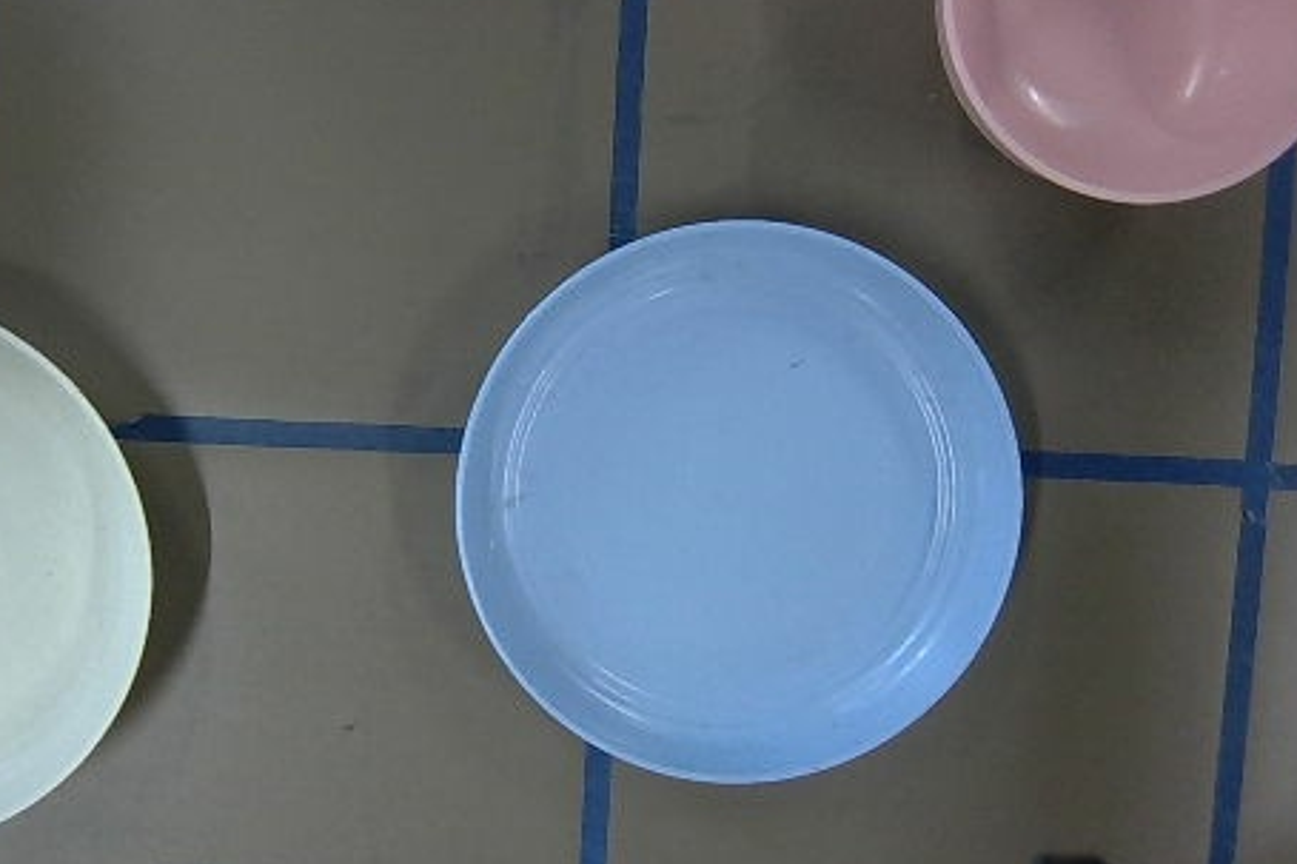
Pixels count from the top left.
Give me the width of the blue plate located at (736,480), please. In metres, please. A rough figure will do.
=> approximately 0.20 m
